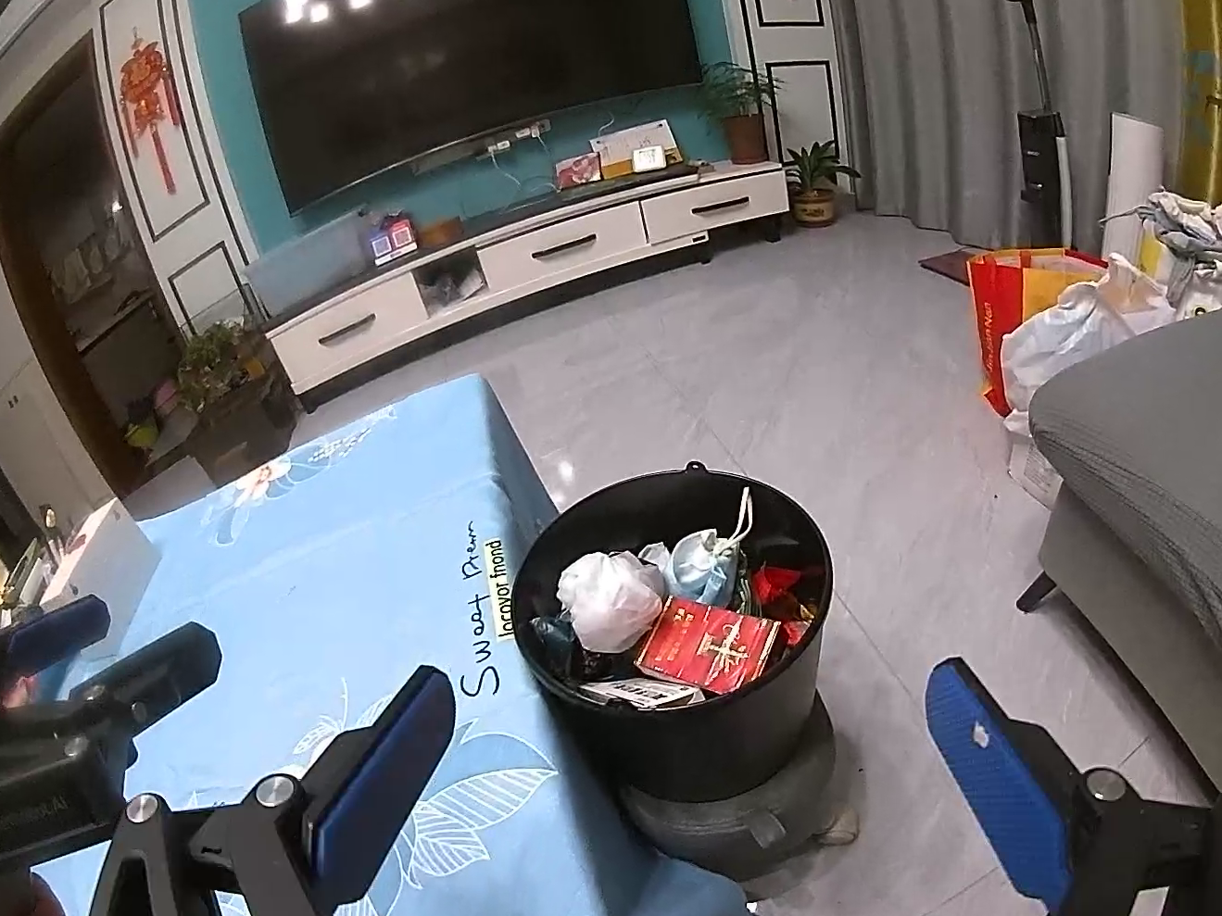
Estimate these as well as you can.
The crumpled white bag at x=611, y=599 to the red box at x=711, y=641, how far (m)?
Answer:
about 0.07m
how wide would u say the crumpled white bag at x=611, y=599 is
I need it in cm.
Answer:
about 7cm
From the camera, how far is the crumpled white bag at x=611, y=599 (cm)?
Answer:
about 36cm
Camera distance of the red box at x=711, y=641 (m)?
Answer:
about 0.37m
